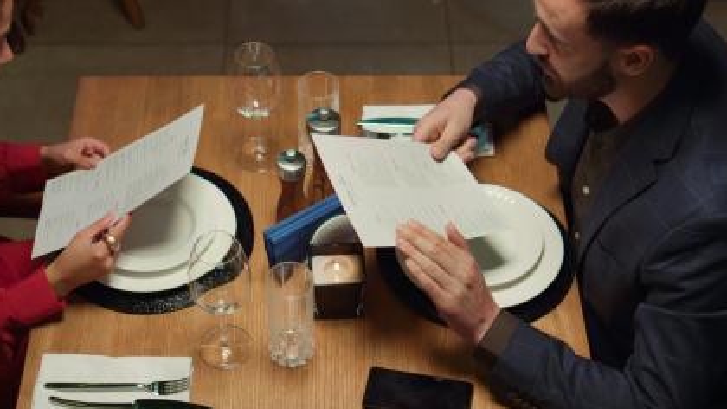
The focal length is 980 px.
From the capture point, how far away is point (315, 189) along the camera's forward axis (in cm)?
162

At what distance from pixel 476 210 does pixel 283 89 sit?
517mm

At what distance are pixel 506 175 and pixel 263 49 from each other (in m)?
0.48

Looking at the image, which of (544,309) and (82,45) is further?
(82,45)

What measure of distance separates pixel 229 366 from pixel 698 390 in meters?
0.66

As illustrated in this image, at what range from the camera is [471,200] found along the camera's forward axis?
150 cm

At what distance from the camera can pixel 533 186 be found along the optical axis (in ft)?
5.48

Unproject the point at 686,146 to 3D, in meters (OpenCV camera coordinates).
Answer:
(0.47, -0.08, 1.45)

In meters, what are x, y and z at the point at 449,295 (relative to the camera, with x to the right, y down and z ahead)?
(0.12, 0.13, 1.38)

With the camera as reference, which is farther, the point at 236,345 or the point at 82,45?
the point at 82,45

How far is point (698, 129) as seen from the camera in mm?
1457

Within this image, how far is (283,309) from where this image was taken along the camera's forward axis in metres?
1.43

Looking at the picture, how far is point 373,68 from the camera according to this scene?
3.09 metres

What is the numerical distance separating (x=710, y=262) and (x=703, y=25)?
1.57 feet

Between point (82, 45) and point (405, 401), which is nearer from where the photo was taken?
point (405, 401)

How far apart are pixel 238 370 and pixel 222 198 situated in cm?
33

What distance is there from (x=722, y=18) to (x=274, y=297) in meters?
2.38

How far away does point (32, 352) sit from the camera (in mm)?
1423

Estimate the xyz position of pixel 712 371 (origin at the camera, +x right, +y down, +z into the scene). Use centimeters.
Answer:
(49, 23, 138)

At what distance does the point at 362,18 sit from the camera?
3.26 meters

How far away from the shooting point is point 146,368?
1.40 metres
